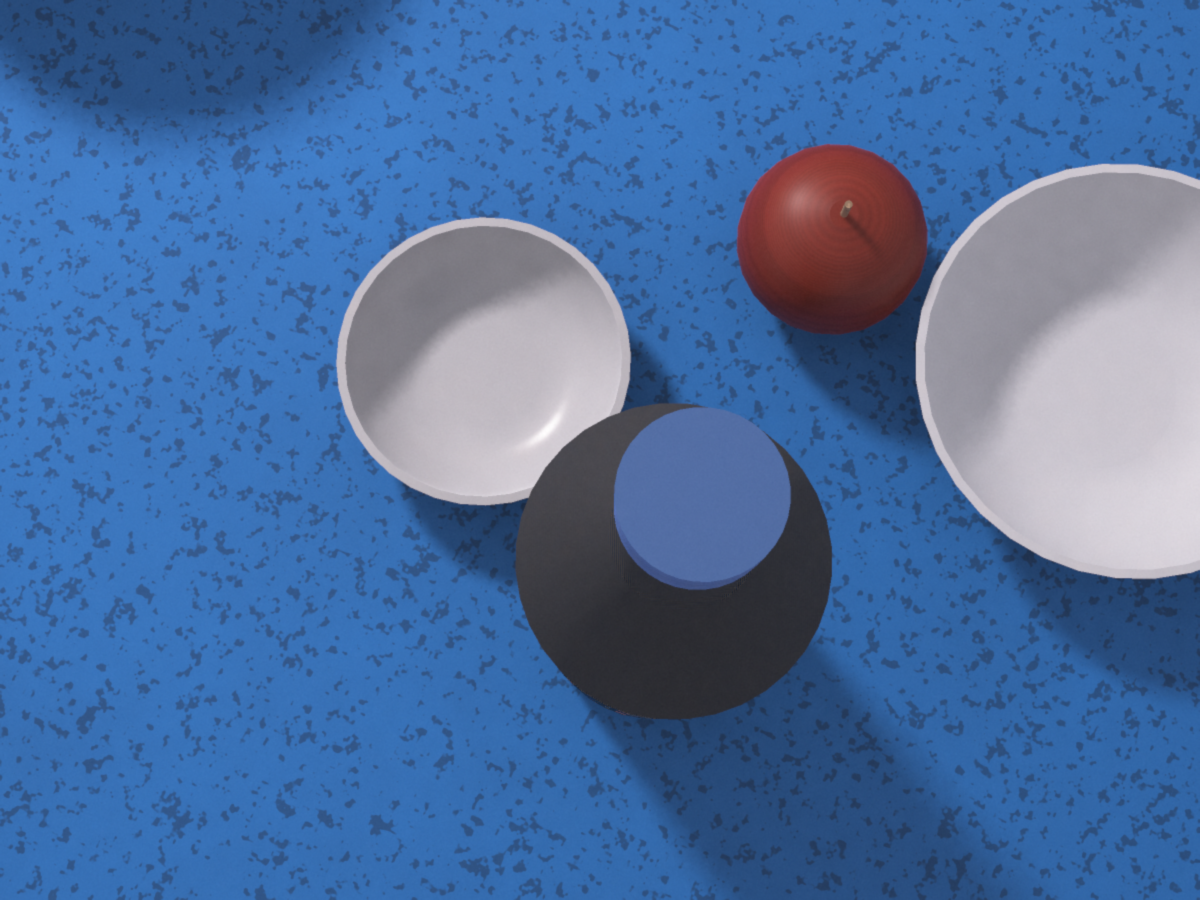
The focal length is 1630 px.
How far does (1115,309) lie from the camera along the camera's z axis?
0.59 meters

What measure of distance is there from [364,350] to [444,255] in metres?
0.04

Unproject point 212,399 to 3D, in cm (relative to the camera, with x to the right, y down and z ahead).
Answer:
(-13.9, -1.8, 58.7)

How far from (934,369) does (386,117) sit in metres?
0.22

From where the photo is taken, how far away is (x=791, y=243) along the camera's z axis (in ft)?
1.77

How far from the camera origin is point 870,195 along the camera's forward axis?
53.7cm

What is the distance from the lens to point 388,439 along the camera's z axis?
56.8 centimetres

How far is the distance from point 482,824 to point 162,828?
0.11 meters

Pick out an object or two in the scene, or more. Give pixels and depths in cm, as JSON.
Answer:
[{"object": "bowl", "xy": [480, 358], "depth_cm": 58.5}]

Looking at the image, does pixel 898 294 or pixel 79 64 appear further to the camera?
pixel 79 64

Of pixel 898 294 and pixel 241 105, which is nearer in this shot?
pixel 898 294

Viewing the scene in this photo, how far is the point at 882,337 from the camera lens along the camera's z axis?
59.0 cm

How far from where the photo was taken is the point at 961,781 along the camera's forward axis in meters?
0.56

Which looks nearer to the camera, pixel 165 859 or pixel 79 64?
pixel 165 859

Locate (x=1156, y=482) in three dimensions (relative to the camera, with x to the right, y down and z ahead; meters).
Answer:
(0.196, 0.011, 0.576)

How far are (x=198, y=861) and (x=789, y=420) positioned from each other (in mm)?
257

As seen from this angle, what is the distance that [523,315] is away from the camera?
23.12 inches

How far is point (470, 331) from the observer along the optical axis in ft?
1.92
